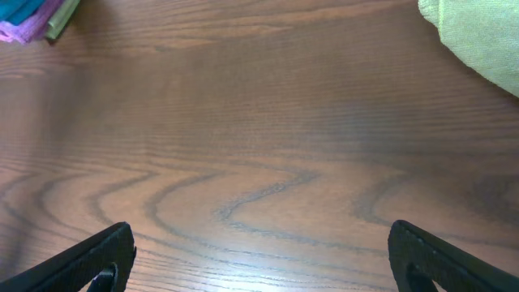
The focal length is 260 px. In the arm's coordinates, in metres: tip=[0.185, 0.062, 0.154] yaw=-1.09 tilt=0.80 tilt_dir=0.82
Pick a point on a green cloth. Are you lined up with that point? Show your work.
Green cloth: at (476, 23)
Going straight down, the gripper lands at: (317, 235)
Error right in the picture ≈ 0.152 m
Error up in the picture ≈ 0.177 m
Picture right, in the arm's axes = (cos(yaw), sin(yaw)) = (cos(-1.09), sin(-1.09)) = (0.462, -0.887)
Picture up, in the arm's axes = (-sin(yaw), cos(yaw)) = (0.887, 0.462)
Move = error right * picture right + error up * picture up = 0.152 * (0.462, -0.887) + 0.177 * (0.887, 0.462) = (0.227, -0.053) m
Goal = tip + move = (0.185, 0.062) + (0.227, -0.053) = (0.412, 0.009) m
Distance to move = sqrt(0.227^2 + (-0.053)^2) = 0.233 m
Lined up (within 0.02 m)? 0.233 >= 0.02, so no
